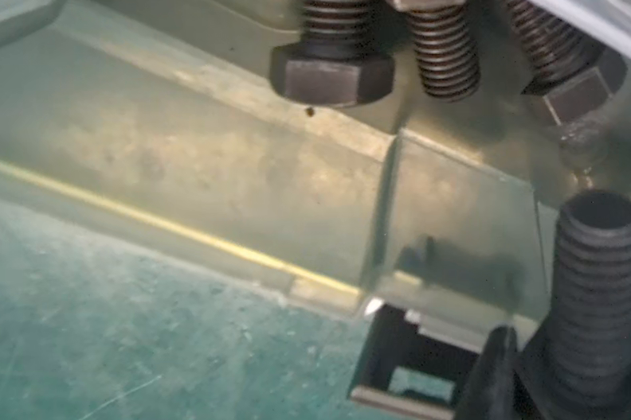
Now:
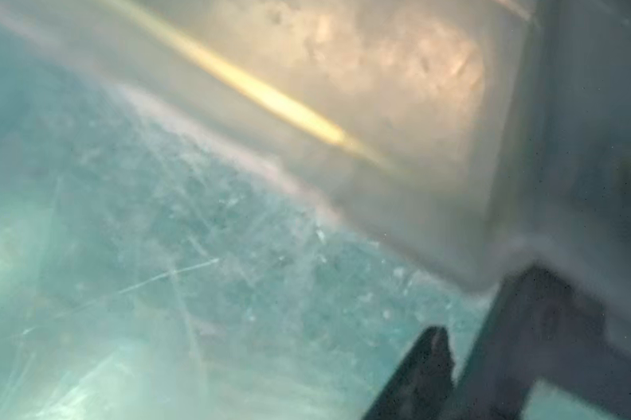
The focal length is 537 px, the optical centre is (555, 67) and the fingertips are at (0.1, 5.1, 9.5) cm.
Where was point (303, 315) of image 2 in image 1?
[236, 405]
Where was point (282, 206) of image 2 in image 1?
[216, 319]
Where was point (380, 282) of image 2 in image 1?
[297, 362]
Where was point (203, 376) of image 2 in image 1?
out of view
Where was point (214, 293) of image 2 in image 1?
[158, 405]
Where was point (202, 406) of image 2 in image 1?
out of view
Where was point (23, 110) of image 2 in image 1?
out of view
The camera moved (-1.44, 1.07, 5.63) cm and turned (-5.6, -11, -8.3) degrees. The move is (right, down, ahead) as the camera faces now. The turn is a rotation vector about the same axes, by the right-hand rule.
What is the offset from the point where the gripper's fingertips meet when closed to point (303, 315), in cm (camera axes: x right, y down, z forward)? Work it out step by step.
Same point in image 1: (236, 405)
Lens distortion: small, but non-square pixels can throw off triangulation
Depth by eye ≈ 11.5 cm
Right of the camera ≈ -5.4 cm
Down from the camera ≈ 5.0 cm
From the fingertips = (right, down, depth) - fingertips = (-5.4, 5.0, 11.5) - (0.1, 5.1, 9.5) = (-5.5, -0.1, 2.0) cm
If I closed now, would that point be between the fingertips? no
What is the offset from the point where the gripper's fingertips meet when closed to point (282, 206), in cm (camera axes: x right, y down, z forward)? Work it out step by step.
Same point in image 1: (216, 319)
Lens distortion: small
Without the rotation = (216, 319) rotated by (5.6, 11, 8.3) degrees = (330, 200)
Shift in x = 330 - 282 = 48 px
Pixels from centre = 330 - 555 = -225 px
Depth = (focal length · move right - pixels from centre · move ahead) / shift = (537 · (-1.44) - (-225) · 5.63) / 48 = (-773.28 - (-1266.75)) / 48 = 493.47 / 48 = 10.3 cm
Right of the camera ≈ -5.2 cm
Down from the camera ≈ 2.5 cm
From the fingertips = (right, down, depth) - fingertips = (-5.2, 2.5, 10.3) - (0.1, 5.1, 9.5) = (-5.3, -2.6, 0.8) cm
If I closed now, would that point be between the fingertips? no
